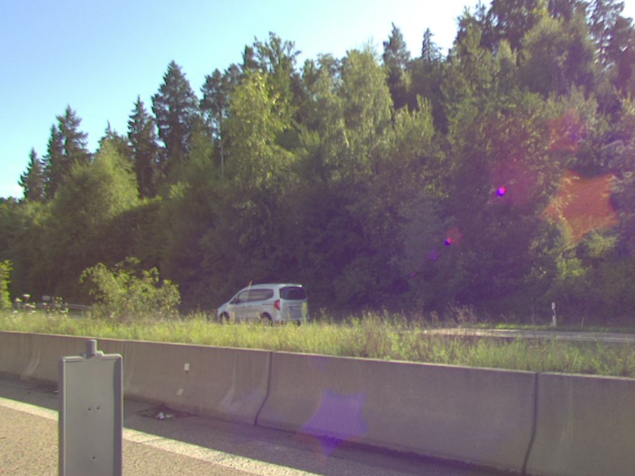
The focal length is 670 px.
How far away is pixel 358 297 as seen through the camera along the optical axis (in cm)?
3530

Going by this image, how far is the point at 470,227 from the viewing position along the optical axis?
103ft

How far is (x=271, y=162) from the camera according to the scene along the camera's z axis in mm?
43012

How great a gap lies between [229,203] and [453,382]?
40.2 metres

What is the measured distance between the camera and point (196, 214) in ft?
166

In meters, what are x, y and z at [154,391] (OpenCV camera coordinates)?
(-2.25, 2.08, 9.51)

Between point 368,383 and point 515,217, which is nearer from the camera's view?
point 368,383

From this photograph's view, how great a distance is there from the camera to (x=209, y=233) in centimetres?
4778

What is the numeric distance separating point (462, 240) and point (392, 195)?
14.0 ft

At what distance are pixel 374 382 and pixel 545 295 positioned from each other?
23.7 metres

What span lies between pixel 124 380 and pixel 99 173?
53.9 meters

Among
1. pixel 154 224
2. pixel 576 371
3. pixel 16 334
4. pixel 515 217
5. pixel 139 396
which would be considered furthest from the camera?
pixel 154 224

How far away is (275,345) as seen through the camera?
27.2 ft

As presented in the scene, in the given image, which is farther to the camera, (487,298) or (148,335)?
(487,298)

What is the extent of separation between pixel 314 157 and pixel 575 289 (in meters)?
16.4

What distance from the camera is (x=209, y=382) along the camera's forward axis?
8.67m

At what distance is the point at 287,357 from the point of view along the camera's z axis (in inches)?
300

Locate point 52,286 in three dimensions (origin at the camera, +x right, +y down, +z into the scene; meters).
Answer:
(-27.24, 5.03, 72.56)

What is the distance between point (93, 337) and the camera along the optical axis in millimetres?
11821

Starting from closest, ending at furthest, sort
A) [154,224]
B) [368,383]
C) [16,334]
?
[368,383] < [16,334] < [154,224]

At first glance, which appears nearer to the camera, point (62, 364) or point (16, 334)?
point (62, 364)

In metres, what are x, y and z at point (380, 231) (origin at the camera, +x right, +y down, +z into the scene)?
(3.70, -0.36, 38.83)

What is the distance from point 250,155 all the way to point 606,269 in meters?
24.0
